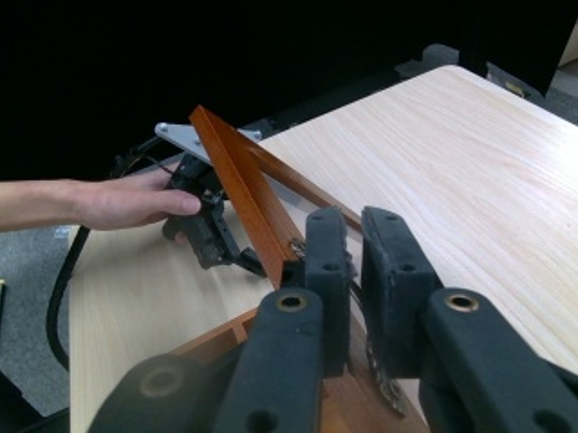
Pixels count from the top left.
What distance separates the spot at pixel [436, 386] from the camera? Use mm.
71 millimeters
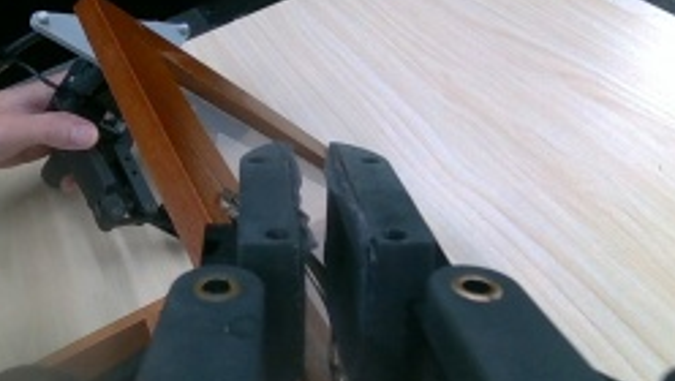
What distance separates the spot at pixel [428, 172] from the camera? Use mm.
410 millimeters
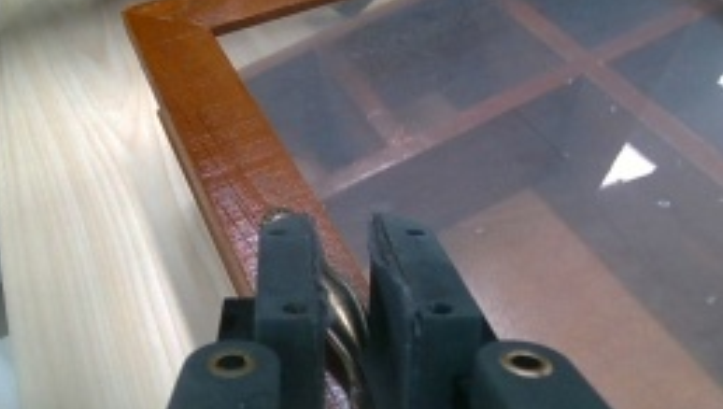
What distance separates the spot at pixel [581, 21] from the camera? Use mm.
235 millimeters
